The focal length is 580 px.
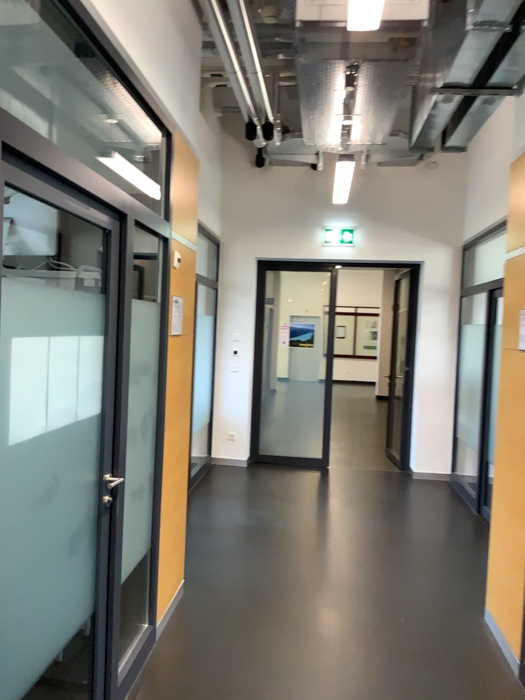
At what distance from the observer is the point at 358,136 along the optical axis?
4.82 metres

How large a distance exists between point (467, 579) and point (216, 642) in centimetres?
181

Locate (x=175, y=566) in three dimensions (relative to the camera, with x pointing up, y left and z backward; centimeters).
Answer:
(-121, 47, -316)

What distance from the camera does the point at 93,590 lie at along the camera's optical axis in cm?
223

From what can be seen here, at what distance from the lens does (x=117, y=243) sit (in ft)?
7.40

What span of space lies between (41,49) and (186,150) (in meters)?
1.14

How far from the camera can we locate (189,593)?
3480mm

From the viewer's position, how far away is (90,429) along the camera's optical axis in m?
2.12

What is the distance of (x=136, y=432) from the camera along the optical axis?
8.80 ft

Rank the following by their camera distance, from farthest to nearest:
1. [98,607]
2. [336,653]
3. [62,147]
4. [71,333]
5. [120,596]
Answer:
[62,147] → [336,653] → [120,596] → [98,607] → [71,333]

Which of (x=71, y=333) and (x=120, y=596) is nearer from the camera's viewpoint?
(x=71, y=333)

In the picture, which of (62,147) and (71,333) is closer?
(71,333)

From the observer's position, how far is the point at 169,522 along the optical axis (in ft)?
10.0

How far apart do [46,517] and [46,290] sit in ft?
2.29

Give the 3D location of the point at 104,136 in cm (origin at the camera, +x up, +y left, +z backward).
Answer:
(118, 90, -335)

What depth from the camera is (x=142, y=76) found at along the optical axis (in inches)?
90.0

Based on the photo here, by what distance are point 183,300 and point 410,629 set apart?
2.18m

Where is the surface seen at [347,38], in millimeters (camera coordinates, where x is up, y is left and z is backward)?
(1545, -436, -2963)

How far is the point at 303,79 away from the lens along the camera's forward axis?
374 cm

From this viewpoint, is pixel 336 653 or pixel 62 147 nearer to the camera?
pixel 336 653

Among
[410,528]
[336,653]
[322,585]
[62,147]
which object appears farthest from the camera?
[410,528]

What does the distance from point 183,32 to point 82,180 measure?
5.38 feet

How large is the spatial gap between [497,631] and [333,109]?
3.44 m
